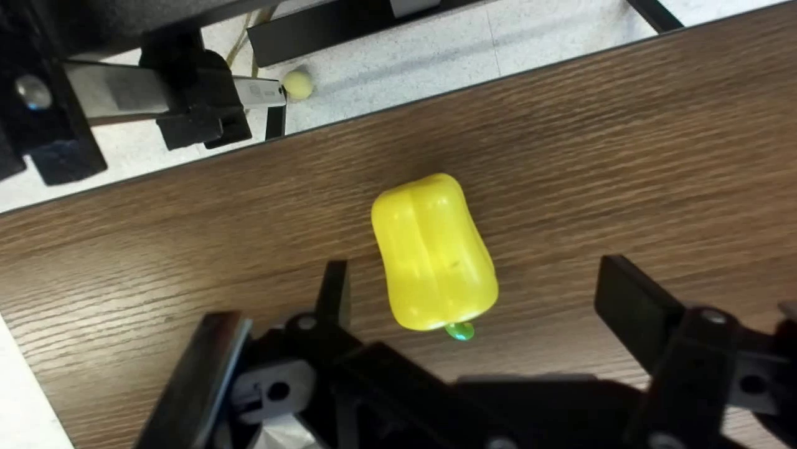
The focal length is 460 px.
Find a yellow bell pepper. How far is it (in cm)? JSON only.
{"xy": [436, 256], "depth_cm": 16.3}
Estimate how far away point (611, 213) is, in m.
0.200
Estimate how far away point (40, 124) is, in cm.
10.4
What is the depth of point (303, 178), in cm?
20.4
